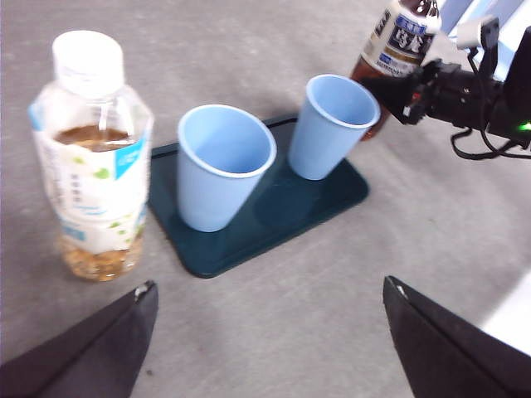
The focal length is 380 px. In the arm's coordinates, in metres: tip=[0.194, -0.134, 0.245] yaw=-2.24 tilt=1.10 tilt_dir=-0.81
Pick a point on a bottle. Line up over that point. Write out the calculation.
Bottle: pixel (91, 122)
Going straight down, the gripper lands: below the image
Offset right in the image ~ -0.090 m
Offset up in the image ~ 0.105 m
Image right, in the arm's axes = (cos(yaw), sin(yaw)) = (cos(-2.24), sin(-2.24)) = (-0.620, -0.784)
Image up, in the arm's axes = (-sin(yaw), cos(yaw)) = (0.784, -0.620)
Move = offset right * image right + offset up * image up = -0.090 * (-0.620, -0.784) + 0.105 * (0.784, -0.620) = (0.138, 0.005) m
New position = tip + move = (0.194, -0.134) + (0.138, 0.005) = (0.332, -0.129) m
Distance to move = sqrt(0.138**2 + 0.005**2) = 0.138 m
Already lined up (within 0.02 m)? 0.138 >= 0.02, so no
